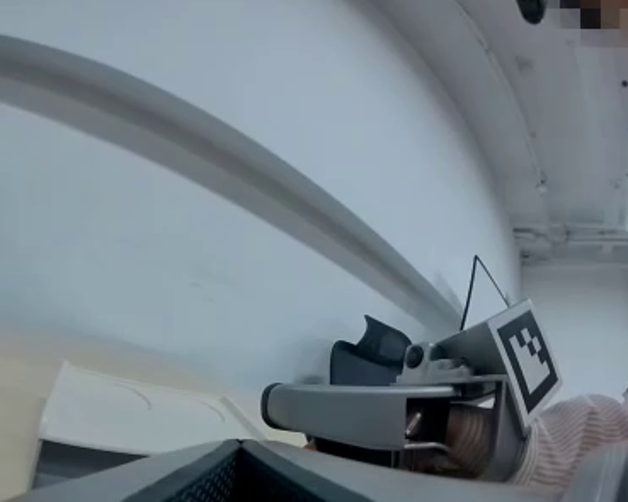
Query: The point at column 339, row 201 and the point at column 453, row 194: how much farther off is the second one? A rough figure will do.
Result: 785 millimeters
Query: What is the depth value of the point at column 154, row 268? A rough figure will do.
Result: 689 millimeters
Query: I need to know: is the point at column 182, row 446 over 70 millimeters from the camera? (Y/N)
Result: Y
